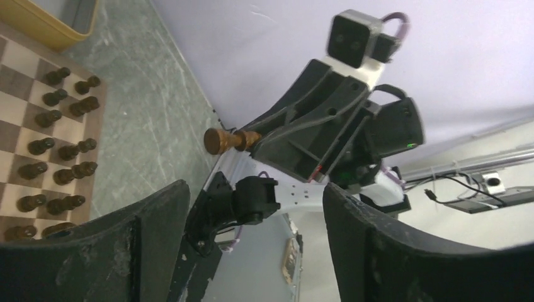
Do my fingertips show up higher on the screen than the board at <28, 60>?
no
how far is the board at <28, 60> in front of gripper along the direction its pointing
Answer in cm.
roughly 18.9 centimeters
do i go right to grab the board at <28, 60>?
no
